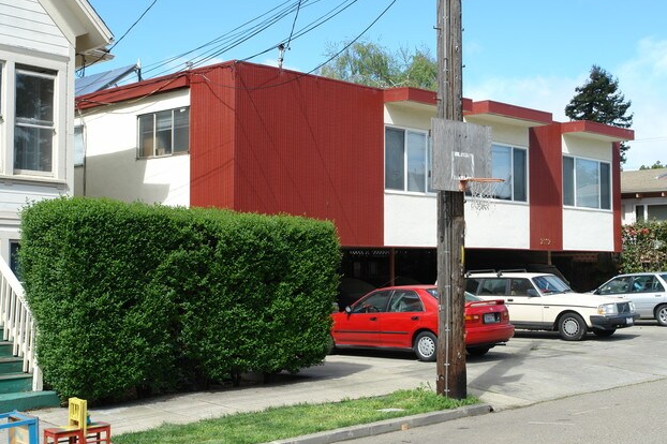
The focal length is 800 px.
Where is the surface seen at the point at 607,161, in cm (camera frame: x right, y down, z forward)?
(977, -216, 2849)

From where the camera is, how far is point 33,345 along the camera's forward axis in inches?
430

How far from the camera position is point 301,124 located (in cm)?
1888

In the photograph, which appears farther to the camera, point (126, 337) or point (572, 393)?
point (572, 393)

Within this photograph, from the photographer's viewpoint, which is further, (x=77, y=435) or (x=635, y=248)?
(x=635, y=248)

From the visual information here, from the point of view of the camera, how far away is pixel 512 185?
976 inches

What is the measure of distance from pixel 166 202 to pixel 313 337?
23.5 feet

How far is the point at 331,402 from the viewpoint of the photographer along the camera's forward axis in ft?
37.1

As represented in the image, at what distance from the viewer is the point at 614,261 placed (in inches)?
1199

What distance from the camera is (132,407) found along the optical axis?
11.1m

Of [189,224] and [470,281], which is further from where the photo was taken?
[470,281]

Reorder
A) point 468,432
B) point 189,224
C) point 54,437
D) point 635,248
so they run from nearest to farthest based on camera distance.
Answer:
point 54,437 < point 468,432 < point 189,224 < point 635,248

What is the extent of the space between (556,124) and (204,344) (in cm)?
1775

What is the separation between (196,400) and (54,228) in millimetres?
3234

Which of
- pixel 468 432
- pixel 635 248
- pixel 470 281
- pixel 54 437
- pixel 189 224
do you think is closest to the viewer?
pixel 54 437

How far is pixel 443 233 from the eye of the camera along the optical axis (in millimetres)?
11632

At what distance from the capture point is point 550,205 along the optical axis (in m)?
26.0

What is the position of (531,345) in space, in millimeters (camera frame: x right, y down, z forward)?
(4697, 2940, 18963)

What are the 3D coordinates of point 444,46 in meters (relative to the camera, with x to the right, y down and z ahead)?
(1.64, -2.59, 11.78)

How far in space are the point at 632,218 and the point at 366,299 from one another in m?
22.8

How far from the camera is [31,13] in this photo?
46.8 ft

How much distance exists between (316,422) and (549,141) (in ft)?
60.8

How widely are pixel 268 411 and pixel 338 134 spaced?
10.2 m
